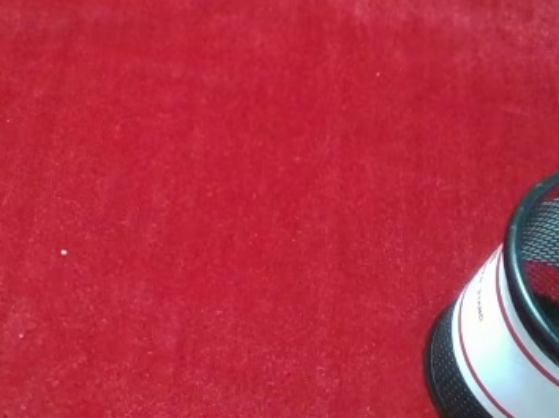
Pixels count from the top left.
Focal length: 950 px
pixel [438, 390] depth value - 384 millimeters
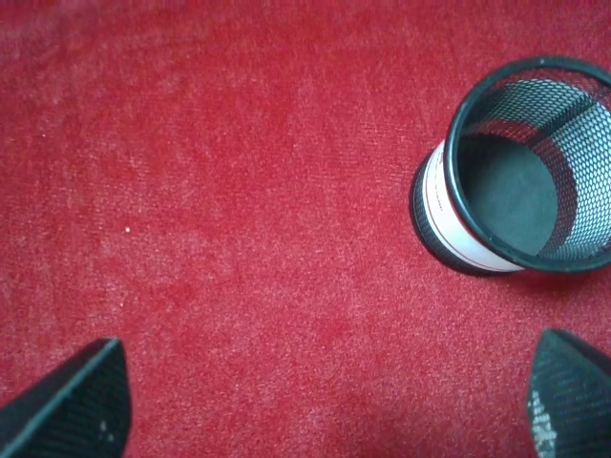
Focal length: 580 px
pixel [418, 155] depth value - 324 millimeters
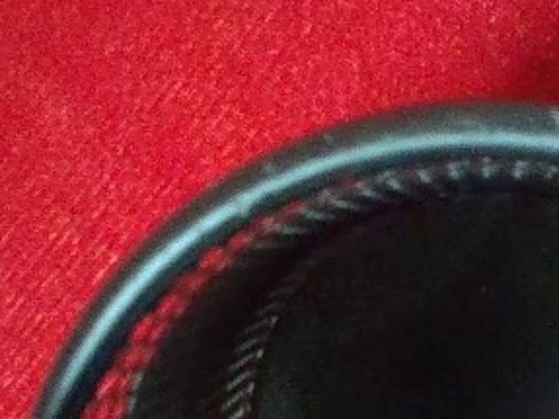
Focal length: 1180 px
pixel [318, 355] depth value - 165 millimeters
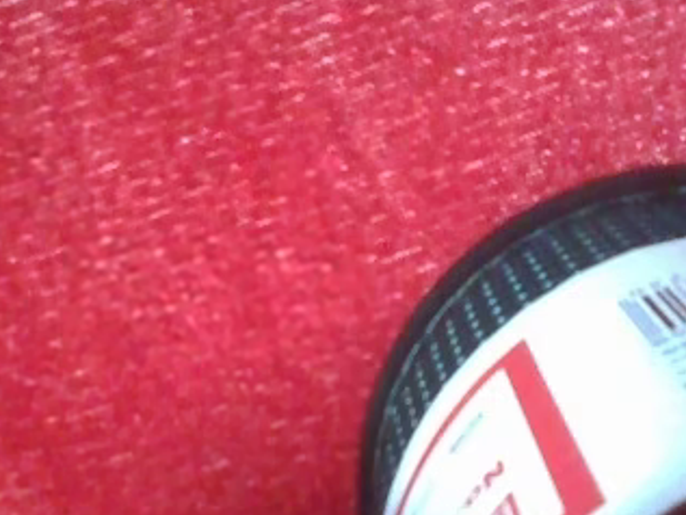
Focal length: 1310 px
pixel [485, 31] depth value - 155 millimeters
